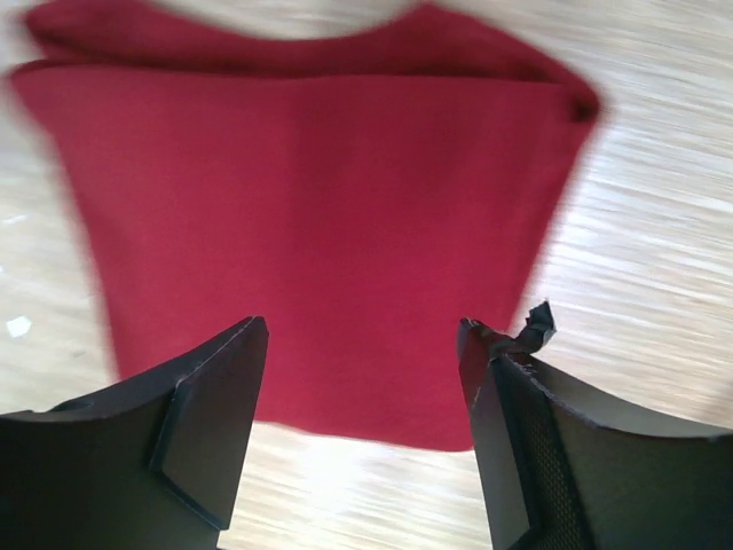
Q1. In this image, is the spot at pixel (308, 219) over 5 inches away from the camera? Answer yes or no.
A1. Yes.

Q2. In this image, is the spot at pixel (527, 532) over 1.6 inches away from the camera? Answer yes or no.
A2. Yes.

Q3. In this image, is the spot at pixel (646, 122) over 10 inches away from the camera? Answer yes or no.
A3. No.

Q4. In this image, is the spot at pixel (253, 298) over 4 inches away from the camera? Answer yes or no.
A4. Yes.

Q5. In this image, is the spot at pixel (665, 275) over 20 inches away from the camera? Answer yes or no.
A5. No.

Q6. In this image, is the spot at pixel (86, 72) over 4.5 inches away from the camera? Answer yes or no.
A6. Yes.

